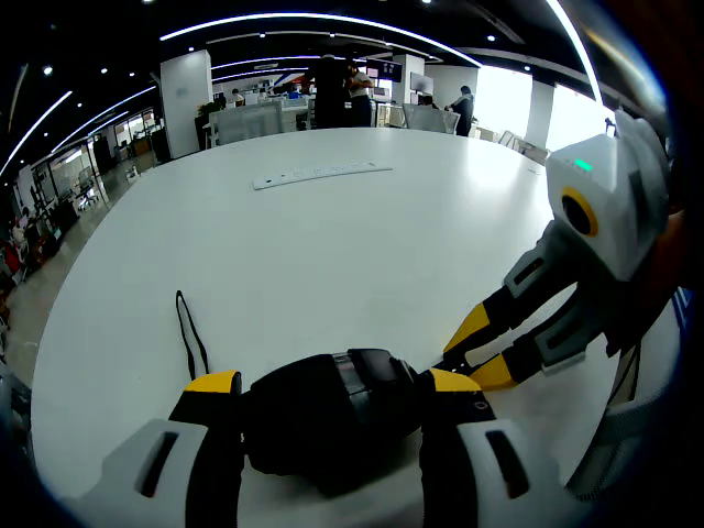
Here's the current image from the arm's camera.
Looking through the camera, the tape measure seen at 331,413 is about 0.07 m away.
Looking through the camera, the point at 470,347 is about 0.15 m away.
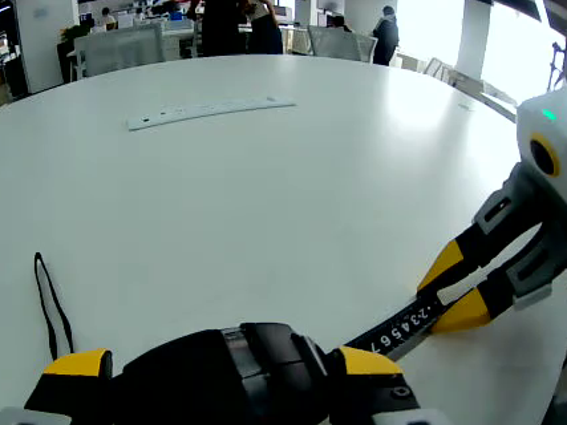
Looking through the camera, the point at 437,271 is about 0.19 m away.
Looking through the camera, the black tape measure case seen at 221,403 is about 0.07 m away.
